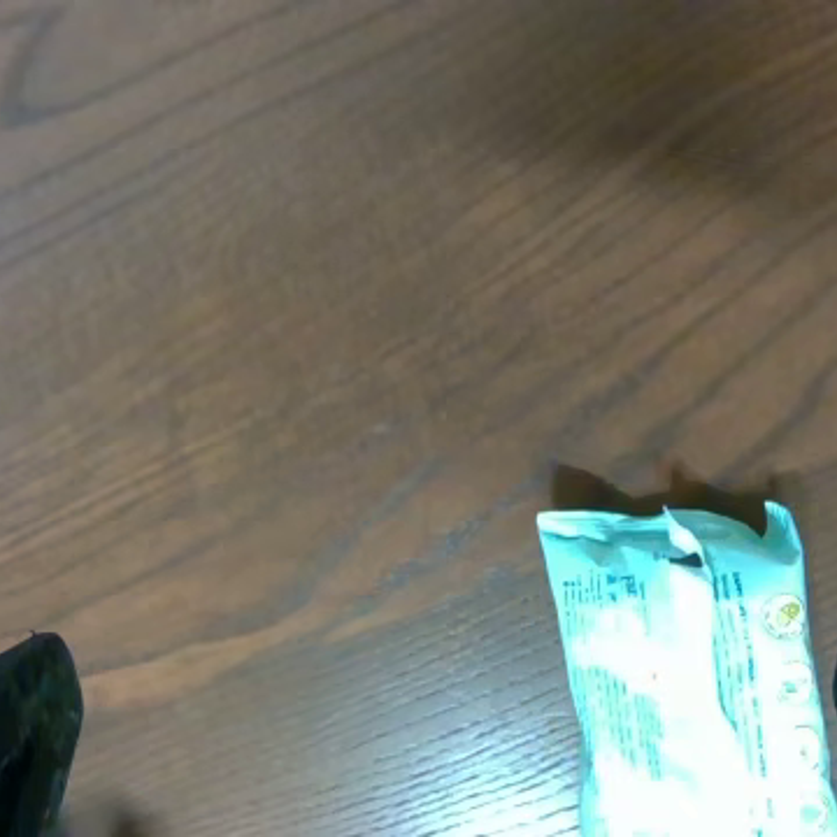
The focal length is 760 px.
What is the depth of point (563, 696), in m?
0.252
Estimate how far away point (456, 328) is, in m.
0.266
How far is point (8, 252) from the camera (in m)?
0.318
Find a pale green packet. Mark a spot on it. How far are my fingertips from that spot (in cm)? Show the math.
Where the fingertips would meet: at (438, 692), depth ≈ 9.5 cm
Pale green packet: at (682, 591), depth ≈ 22.0 cm
Forward = object depth − fingertip depth = 22.0 − 9.5 = 12.5 cm
Right of the fingertips ≈ 7.1 cm
Down from the fingertips ≈ 1.7 cm
Distance = √(forward² + right² + down²) = √(12.5² + 7.1² + 1.7²) = 14.5 cm
